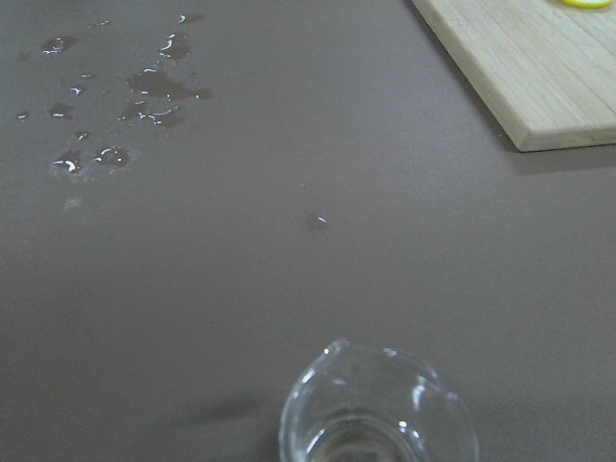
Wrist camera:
### is the surface at column 355, row 210 more distant from the lens than the surface at column 229, row 371
Answer yes or no.
yes

### Need the closer of the surface at column 97, row 278 and the surface at column 576, row 69 to the camera. Reply in plain English.
Between the surface at column 97, row 278 and the surface at column 576, row 69, the lens is nearest to the surface at column 97, row 278.

### Determine the distance from the surface at column 338, row 251 to the surface at column 355, row 210. Reply in plain English.
The direct distance between the surface at column 338, row 251 and the surface at column 355, row 210 works out to 3.1 cm.

### How far is the surface at column 136, row 310 from the surface at column 576, row 69? Reply in plain English.
Between the surface at column 136, row 310 and the surface at column 576, row 69, the distance is 33.0 cm.

### So which is further, the surface at column 338, row 251 or the surface at column 400, row 115? Reply in plain English.
Between the surface at column 338, row 251 and the surface at column 400, row 115, the more distant from the lens is the surface at column 400, row 115.

### What's the depth to the surface at column 136, row 310? Reply in plain English.
Measured from the camera, the surface at column 136, row 310 is 20.6 cm away.

### Find the real distance, not the image one, between the surface at column 97, row 278 and the surface at column 400, row 115. Reply in plain English.
The estimated distance from the surface at column 400, row 115 to the surface at column 97, row 278 is 21.5 cm.

